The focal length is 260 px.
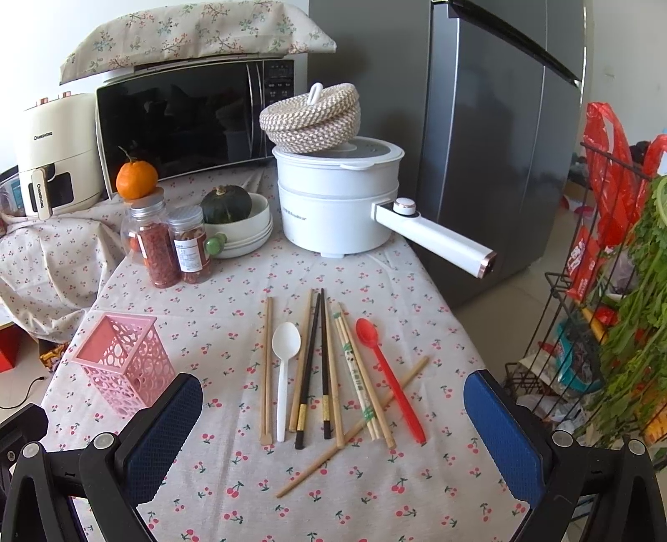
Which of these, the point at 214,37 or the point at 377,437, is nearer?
the point at 377,437

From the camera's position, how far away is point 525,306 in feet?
3.173

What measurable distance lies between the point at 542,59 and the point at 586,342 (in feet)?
2.694

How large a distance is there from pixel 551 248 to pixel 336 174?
1.506 metres

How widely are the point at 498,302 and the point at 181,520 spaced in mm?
1067

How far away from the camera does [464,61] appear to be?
440 millimetres

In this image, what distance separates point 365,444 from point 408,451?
0.044 metres

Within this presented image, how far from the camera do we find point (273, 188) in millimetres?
786

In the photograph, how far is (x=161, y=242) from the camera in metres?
0.432

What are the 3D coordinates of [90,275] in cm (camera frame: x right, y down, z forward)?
(-59.4, -1.2, 57.3)

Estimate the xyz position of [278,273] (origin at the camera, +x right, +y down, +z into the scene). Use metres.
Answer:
(-0.096, -0.012, 0.516)

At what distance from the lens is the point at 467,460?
0.804 feet

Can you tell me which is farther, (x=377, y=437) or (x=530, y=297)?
(x=530, y=297)

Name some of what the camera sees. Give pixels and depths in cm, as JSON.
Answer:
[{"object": "woven basket", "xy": [311, 119], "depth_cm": 41.3}, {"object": "dark green squash", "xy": [227, 204], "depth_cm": 51.8}, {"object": "cherry-print tablecloth", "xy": [234, 317], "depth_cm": 42.5}]

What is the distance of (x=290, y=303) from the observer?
17.94 inches

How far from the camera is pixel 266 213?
54.7cm

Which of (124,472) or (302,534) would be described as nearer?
(124,472)

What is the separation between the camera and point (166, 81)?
0.465 meters
